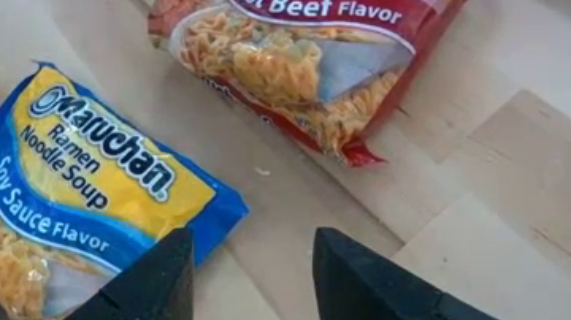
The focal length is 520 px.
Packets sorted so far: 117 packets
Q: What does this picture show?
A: Two packets of instant ramen, one blue and yellow and one red, lie on a light surface in front of a black gripper.
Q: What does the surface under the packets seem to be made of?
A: Light wood
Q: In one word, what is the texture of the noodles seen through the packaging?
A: Wavy
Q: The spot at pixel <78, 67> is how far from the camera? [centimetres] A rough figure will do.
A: 29
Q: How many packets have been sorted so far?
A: 117 packets
